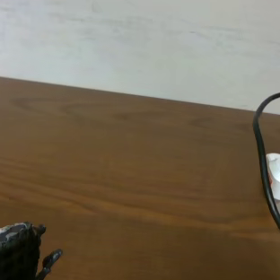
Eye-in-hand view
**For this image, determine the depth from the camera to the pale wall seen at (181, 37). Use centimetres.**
55.6 centimetres.

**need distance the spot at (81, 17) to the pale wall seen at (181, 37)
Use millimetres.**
196 millimetres.

